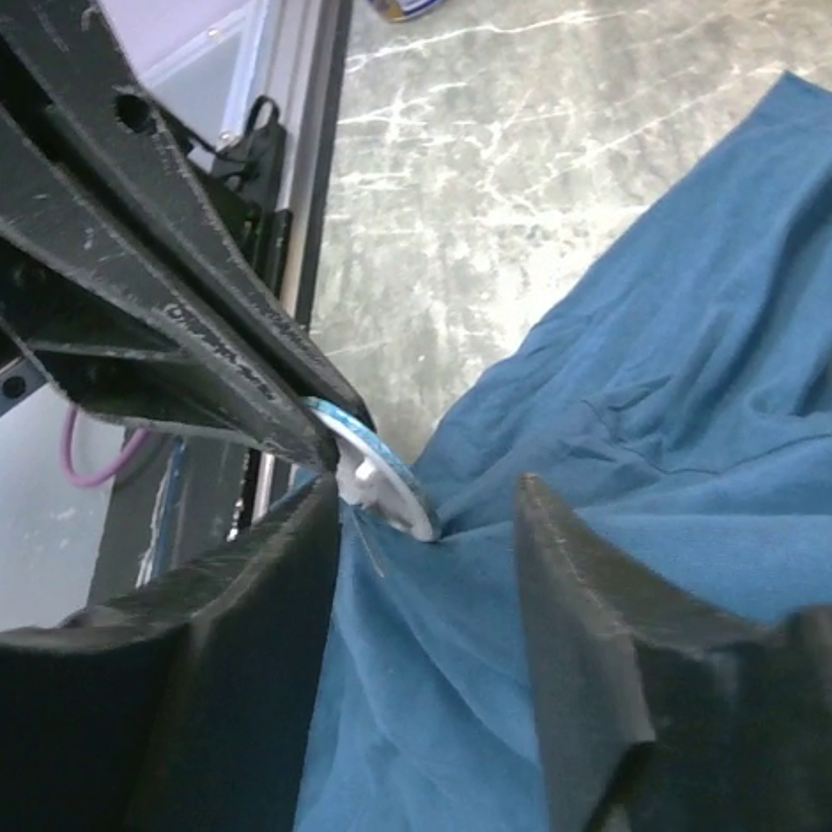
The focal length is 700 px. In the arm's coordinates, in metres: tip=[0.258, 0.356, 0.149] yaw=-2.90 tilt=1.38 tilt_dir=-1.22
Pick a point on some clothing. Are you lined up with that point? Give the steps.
Clothing: pixel (670, 397)
Spot straight below the gripper: (624, 604)
Gap right in the picture ~ 0.030 m
Gap up in the picture ~ 0.069 m
Picture right, in the arm's axes = (cos(yaw), sin(yaw)) = (cos(-2.90), sin(-2.90)) = (-0.971, -0.239)
Picture up, in the arm's axes = (-sin(yaw), cos(yaw)) = (0.239, -0.971)
Move = gap right * picture right + gap up * picture up = 0.030 * (-0.971, -0.239) + 0.069 * (0.239, -0.971) = (-0.013, -0.074) m
Target = tip + move = (0.258, 0.356) + (-0.013, -0.074) = (0.245, 0.282) m
Distance to move = sqrt((-0.013)**2 + (-0.074)**2) = 0.075 m
Lined up (within 0.02 m)? 0.075 >= 0.02, so no
